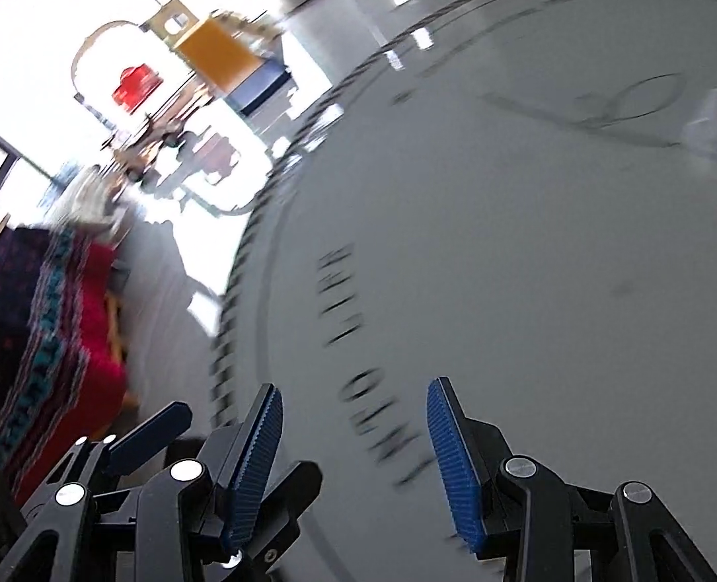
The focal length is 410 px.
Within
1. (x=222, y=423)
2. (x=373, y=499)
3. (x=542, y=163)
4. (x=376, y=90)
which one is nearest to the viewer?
(x=373, y=499)

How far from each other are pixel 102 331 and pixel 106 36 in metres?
2.239

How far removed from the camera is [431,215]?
284mm

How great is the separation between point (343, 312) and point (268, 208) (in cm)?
17.8

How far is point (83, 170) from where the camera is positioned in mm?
1918

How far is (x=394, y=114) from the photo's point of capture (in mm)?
375

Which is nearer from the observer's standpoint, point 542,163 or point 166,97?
point 542,163

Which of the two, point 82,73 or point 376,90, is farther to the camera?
point 82,73

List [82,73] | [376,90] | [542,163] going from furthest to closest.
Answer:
[82,73], [376,90], [542,163]

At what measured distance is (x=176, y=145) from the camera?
2.258 meters

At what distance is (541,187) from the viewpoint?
0.805 feet

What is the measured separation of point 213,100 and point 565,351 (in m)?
2.860

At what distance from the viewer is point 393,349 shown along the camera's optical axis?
0.247m

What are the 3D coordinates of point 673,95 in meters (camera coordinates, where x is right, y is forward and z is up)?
(0.242, 0.214, 0.150)

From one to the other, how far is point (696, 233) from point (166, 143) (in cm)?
264.9

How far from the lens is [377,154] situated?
356 mm

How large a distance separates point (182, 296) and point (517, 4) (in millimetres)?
1253

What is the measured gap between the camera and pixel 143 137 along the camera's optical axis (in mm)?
2184

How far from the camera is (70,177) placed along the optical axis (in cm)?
266.4

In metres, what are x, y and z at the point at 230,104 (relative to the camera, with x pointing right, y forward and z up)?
(-0.678, 1.920, 0.995)

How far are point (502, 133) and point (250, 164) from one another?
1404 millimetres

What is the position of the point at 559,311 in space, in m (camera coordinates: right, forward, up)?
(0.109, 0.202, -0.011)

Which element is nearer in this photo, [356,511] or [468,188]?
[356,511]
